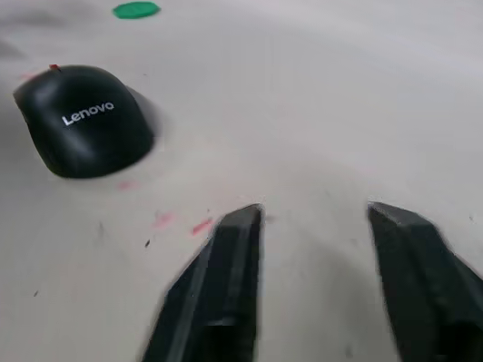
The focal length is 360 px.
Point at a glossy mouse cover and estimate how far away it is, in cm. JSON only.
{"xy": [88, 127], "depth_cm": 19.0}
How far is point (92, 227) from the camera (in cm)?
16.8
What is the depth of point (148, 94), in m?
0.26
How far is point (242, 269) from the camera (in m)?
0.07
